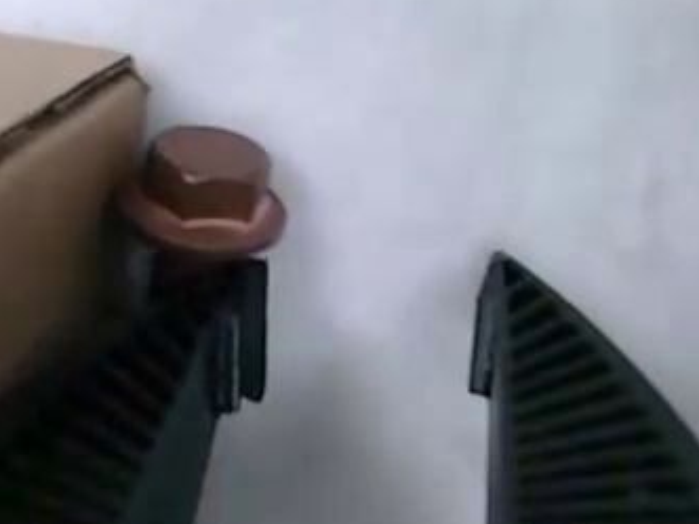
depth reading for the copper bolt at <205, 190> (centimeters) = 11.4
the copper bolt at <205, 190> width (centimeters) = 2.0
